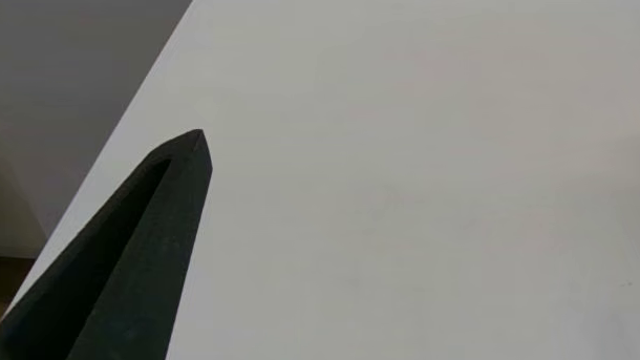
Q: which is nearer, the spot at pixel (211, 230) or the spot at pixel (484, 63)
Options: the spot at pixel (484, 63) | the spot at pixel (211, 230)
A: the spot at pixel (211, 230)
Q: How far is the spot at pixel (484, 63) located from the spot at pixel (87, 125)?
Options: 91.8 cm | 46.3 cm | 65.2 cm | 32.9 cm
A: 65.2 cm
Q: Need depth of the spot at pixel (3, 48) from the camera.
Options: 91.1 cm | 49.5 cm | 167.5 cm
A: 91.1 cm
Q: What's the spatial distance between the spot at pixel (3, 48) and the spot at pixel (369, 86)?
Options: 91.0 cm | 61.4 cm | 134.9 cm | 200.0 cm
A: 61.4 cm
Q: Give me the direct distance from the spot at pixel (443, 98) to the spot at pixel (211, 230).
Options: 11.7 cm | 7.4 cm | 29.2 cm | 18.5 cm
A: 18.5 cm
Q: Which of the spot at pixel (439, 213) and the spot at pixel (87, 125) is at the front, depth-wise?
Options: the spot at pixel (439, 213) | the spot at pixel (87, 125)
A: the spot at pixel (439, 213)
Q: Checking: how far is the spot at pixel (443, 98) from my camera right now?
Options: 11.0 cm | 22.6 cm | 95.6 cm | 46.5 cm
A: 46.5 cm
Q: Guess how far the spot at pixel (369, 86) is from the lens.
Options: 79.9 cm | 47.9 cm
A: 47.9 cm
